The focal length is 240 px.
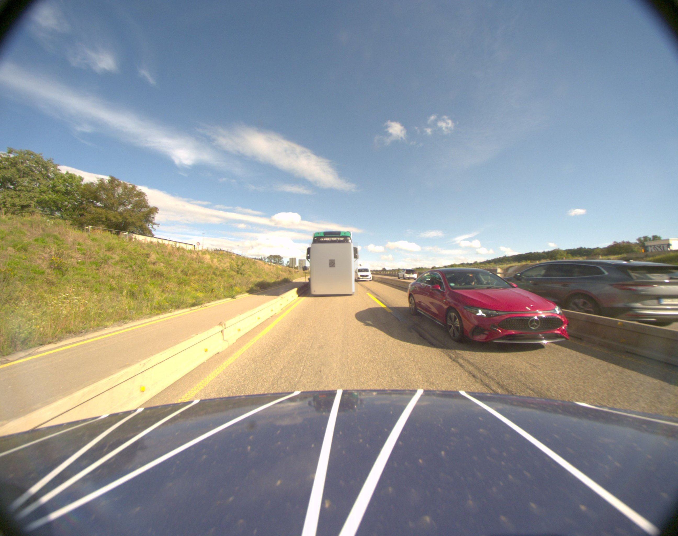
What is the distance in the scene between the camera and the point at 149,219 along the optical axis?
43.6 metres

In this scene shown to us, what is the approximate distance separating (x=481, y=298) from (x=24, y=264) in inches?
629

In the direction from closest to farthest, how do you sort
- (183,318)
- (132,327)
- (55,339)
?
(55,339)
(132,327)
(183,318)

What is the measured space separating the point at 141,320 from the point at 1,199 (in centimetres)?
5224

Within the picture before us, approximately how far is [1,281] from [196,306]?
5324mm

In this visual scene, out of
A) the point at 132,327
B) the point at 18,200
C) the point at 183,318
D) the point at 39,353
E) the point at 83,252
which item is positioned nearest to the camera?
the point at 39,353

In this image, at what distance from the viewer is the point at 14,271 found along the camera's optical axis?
8.49 m

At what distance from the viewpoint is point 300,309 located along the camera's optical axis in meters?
9.87

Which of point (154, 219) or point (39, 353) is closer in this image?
point (39, 353)

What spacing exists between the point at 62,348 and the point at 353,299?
10.1m

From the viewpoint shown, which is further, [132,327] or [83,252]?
[83,252]

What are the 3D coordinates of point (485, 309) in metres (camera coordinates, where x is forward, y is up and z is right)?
(4.88, -0.79, 2.97)

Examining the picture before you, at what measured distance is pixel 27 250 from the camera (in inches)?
393

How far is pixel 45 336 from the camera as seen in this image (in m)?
5.33

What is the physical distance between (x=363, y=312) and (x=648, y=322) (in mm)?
6708

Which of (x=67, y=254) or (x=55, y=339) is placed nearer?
(x=55, y=339)

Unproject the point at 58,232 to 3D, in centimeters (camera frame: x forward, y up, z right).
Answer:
(1313, 213, -1555)

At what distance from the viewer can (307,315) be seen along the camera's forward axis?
8.84m

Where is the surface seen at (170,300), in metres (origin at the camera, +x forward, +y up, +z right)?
(10.76, -1.33, -7.65)

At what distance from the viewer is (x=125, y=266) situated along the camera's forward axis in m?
13.7

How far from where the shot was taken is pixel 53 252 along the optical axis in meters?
10.6

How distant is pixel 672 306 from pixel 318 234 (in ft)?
43.6

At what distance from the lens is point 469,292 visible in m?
5.92
